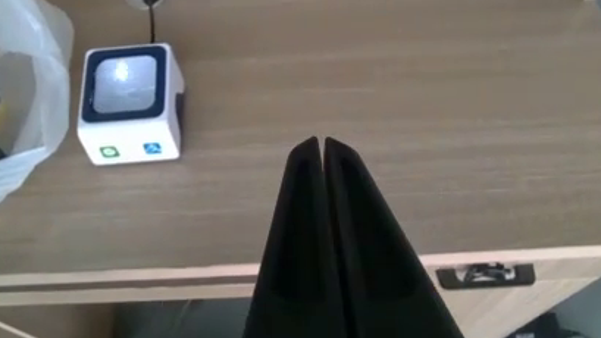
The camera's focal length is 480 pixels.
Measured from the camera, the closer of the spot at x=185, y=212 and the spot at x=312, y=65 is the spot at x=185, y=212.
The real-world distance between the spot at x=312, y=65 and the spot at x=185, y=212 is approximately 9.3 inches.
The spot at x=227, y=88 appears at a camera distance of 22.2 inches.
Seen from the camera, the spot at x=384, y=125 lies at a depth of 20.9 inches.
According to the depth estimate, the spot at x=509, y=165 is 19.8 inches from the camera.
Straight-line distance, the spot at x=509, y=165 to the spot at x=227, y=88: 12.6 inches.
